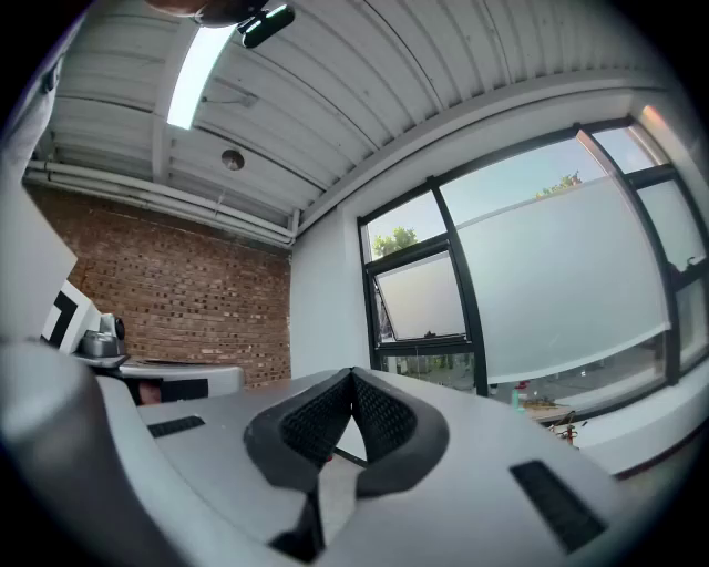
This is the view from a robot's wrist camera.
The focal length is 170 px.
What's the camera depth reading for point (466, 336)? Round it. Around 1.0 metres
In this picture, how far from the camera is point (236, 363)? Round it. Around 1.5 metres
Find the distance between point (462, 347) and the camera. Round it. Around 1.0 metres
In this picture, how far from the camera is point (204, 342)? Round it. Around 1.4 metres
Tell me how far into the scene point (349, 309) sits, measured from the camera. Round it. Around 1.5 metres
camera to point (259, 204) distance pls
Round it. Around 1.9 metres
